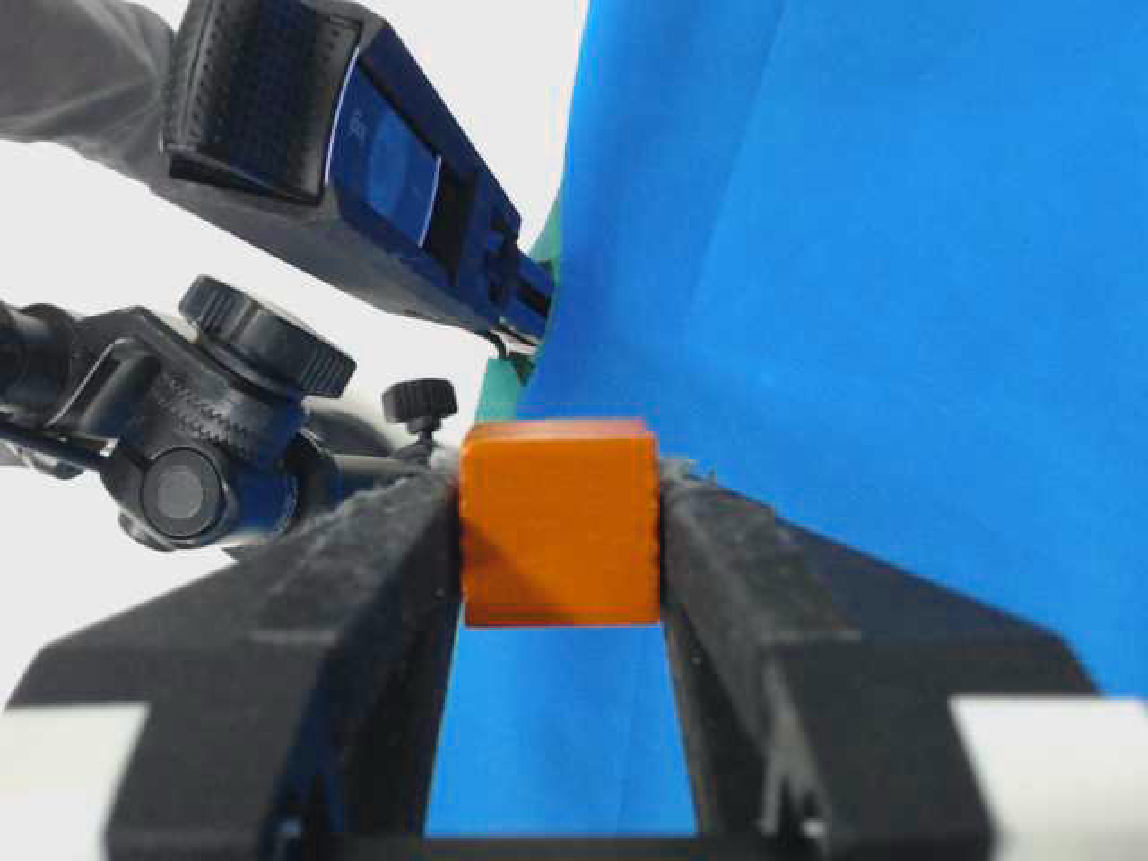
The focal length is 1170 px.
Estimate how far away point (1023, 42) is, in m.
0.38
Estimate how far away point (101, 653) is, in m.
0.09
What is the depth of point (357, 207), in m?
0.19
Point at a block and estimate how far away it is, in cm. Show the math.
Position in the image: (560, 494)
Edge pixels: (463, 522), (657, 522)
Span in the image = 657 - 463 = 194 px
Physical span ≈ 2.2 cm
Depth = focal length * physical span / span in the image = 1170 * 2.2 / 194 = 13.3 cm
